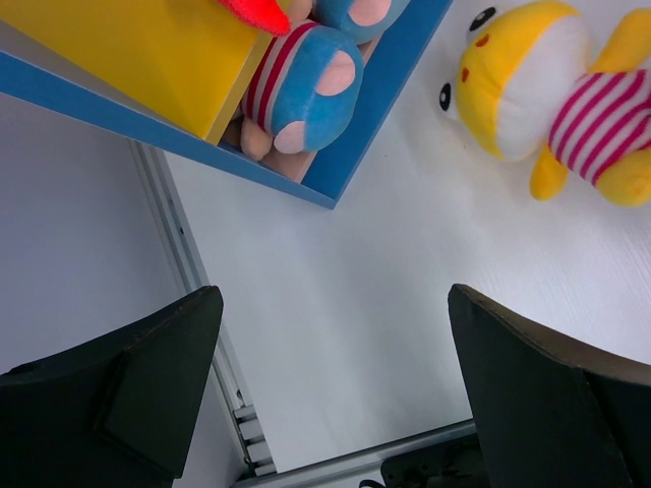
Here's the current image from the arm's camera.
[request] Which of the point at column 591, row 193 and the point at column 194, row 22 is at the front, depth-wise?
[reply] the point at column 194, row 22
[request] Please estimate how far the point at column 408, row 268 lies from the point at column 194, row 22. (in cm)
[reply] 31.9 cm
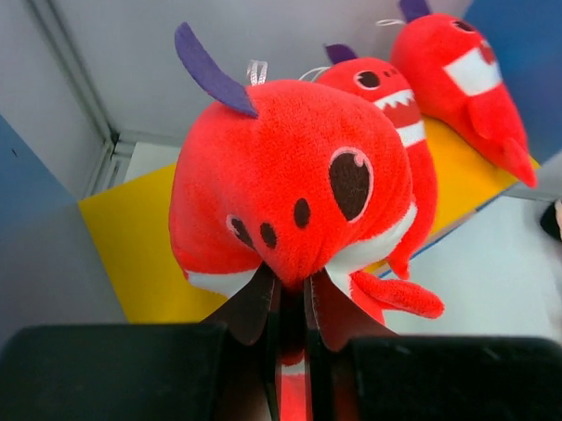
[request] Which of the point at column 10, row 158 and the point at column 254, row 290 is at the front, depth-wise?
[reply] the point at column 254, row 290
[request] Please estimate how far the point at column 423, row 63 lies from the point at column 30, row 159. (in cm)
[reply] 37.1 cm
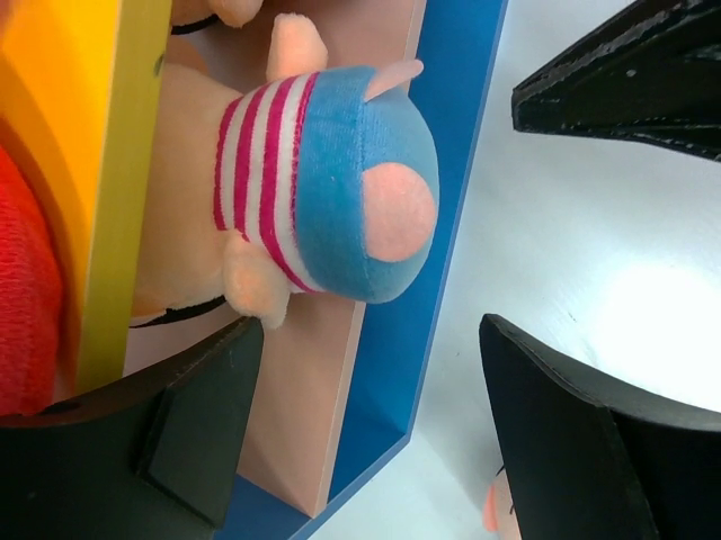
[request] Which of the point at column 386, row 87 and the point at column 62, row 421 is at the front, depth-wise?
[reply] the point at column 62, row 421
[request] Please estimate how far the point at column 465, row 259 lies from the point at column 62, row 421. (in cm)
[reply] 30.1 cm
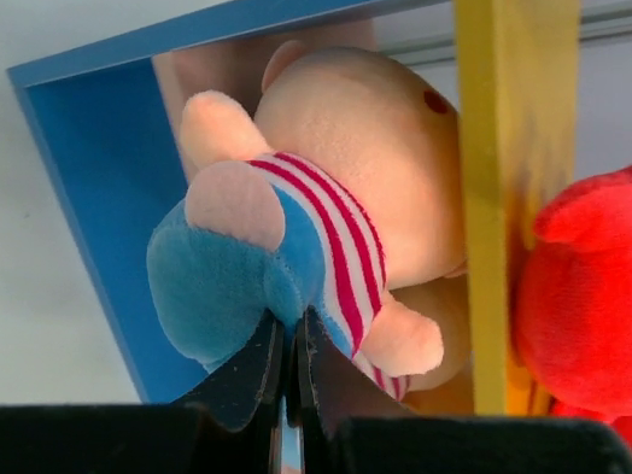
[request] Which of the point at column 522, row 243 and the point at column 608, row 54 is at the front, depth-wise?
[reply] the point at column 522, row 243
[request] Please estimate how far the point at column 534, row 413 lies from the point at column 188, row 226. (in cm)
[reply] 19.9 cm
